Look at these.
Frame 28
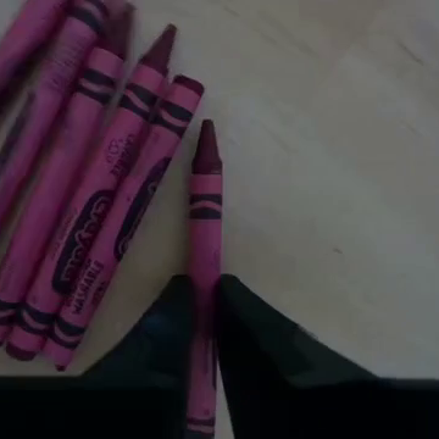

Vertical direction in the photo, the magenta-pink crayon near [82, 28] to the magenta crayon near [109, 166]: down.
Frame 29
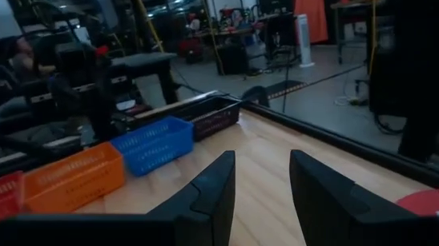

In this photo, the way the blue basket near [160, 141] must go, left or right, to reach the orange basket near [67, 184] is left.
